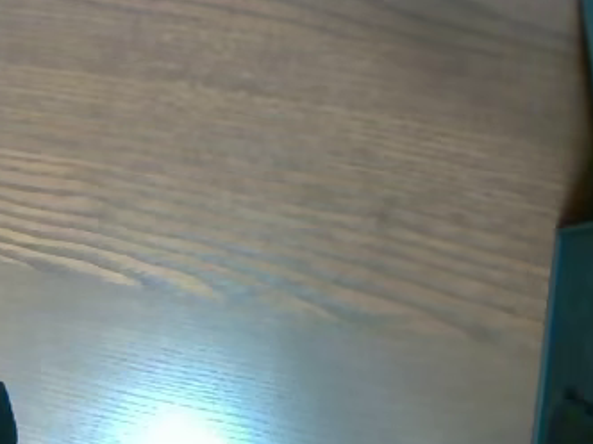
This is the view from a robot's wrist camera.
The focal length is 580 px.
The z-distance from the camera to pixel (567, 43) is 40 centimeters.
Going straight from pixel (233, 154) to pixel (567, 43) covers 24 centimeters.
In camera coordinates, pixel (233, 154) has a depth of 40 centimeters.
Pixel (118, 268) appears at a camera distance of 40 centimeters.
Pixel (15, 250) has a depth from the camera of 40 centimeters.
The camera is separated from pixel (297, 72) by 40 centimeters.
